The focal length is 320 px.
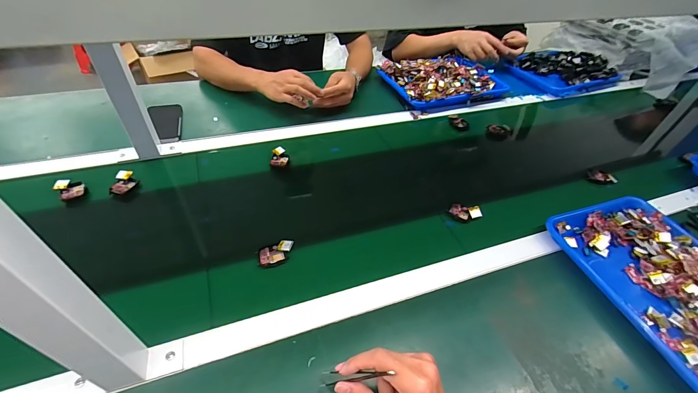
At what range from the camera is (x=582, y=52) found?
1118 mm

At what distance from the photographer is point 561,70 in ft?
3.500

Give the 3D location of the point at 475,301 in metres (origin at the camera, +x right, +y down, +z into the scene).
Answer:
(0.190, 0.158, 0.484)

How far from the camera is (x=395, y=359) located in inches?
12.82

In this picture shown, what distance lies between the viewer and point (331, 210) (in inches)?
54.69

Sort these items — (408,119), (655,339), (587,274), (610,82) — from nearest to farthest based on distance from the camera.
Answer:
(655,339) → (587,274) → (408,119) → (610,82)

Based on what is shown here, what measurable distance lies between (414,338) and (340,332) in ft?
0.337

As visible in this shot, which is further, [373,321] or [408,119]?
[408,119]

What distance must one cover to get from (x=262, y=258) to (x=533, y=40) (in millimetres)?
1356

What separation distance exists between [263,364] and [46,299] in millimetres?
236

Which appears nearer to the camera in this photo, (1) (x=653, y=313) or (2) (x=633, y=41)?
(1) (x=653, y=313)

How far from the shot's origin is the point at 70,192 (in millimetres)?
564

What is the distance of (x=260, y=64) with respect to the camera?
102.1 centimetres

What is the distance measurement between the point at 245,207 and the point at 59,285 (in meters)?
0.873

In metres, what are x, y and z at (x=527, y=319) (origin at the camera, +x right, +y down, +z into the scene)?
(0.259, 0.179, 0.469)

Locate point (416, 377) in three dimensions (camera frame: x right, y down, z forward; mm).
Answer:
(65, 173, 310)

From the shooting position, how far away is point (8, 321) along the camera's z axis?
24.4 centimetres

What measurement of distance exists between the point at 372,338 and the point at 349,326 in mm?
34

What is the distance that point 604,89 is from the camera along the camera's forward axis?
1027 mm

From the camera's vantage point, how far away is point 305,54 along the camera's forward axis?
3.417 ft

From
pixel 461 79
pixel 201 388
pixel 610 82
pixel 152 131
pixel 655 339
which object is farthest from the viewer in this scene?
pixel 610 82

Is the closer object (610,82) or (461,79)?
(461,79)

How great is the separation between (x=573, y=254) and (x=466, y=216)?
174mm
